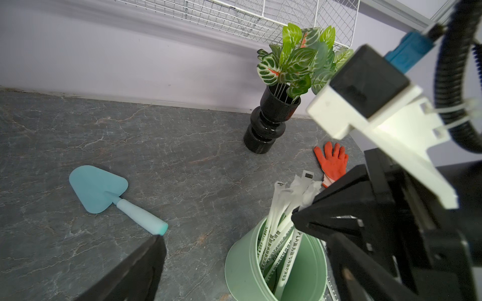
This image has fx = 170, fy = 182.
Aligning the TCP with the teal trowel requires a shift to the left.
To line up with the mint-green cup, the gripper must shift right.
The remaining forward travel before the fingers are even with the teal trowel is twenty centimetres.
